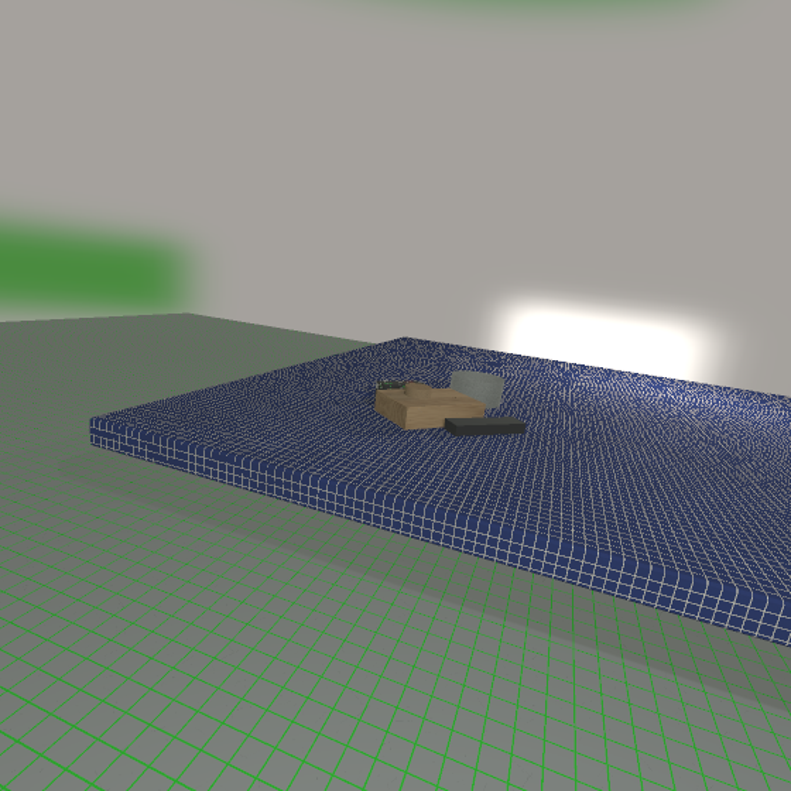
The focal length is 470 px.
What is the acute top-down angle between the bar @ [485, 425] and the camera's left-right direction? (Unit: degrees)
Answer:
Around 24°.
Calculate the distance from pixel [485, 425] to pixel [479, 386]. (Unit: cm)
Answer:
Around 12.2 centimeters.
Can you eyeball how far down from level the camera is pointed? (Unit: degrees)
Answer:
Around 14°.
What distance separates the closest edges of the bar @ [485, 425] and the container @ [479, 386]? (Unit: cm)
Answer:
Around 7.6 centimeters.
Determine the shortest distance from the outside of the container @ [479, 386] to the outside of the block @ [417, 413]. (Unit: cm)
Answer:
Around 2.7 centimeters.
